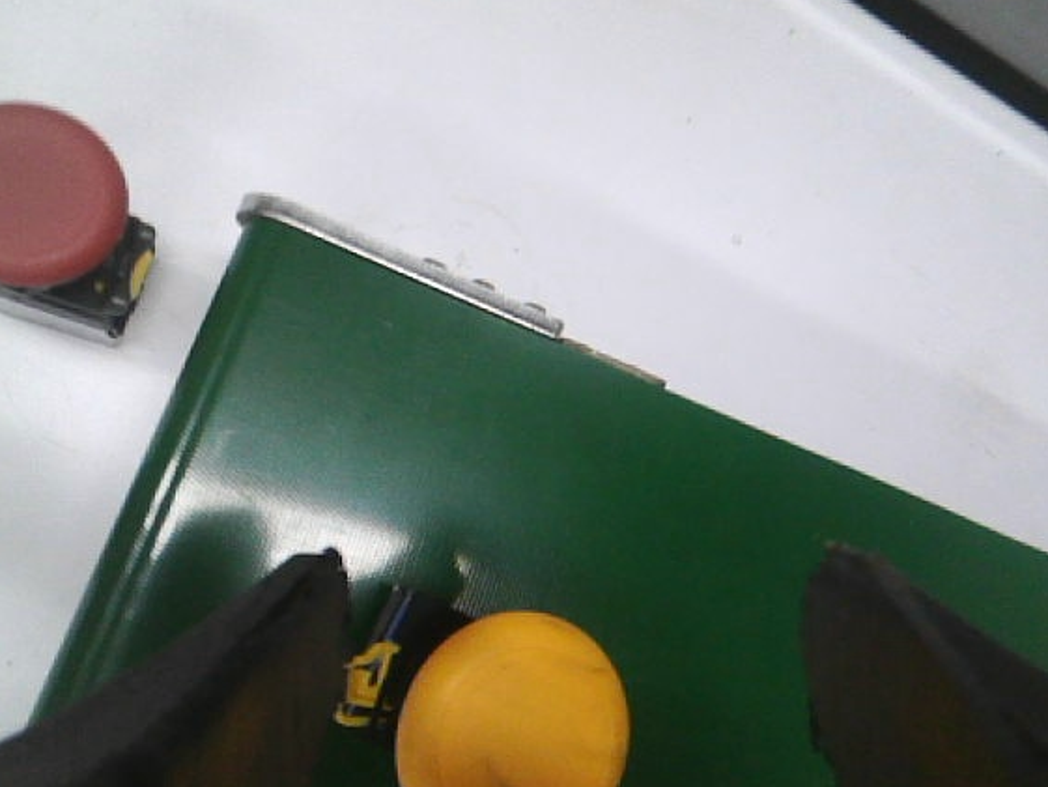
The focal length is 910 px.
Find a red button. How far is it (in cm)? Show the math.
Position in the image: (55, 191)
Endpoints: (56, 111), (56, 283)
Size in the image = 283 − 111 = 172 px
Physical size ≈ 3.6 cm
Depth = focal length × physical size ÷ size in the image = 910 × 3.6 ÷ 172 = 19.0 cm
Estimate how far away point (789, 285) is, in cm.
34.7
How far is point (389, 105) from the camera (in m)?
0.30
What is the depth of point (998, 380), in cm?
37.9
